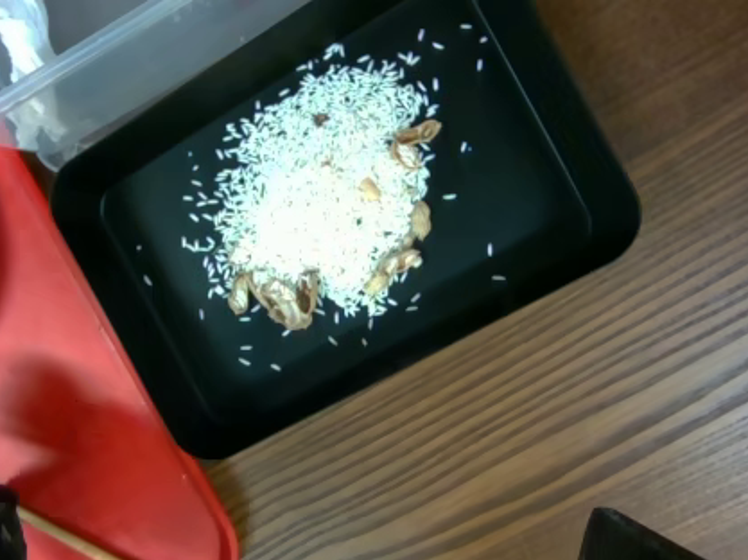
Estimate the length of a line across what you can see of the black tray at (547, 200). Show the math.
Actual span ≈ 27.3 cm
Edges: (110, 318), (566, 74)
Span in the image = √((566 - 110)² + (318 - 74)²) = 517 px
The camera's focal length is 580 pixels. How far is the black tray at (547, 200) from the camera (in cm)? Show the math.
Depth = focal length × actual span / span in the image = 580 × 27.3 / 517 = 30.6 cm
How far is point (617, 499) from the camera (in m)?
0.331
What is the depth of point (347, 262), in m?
0.335
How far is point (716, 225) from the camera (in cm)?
30.9
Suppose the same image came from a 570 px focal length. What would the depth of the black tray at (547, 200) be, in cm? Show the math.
Depth = focal length × actual span / span in the image = 570 × 27.3 / 517 = 30.1 cm
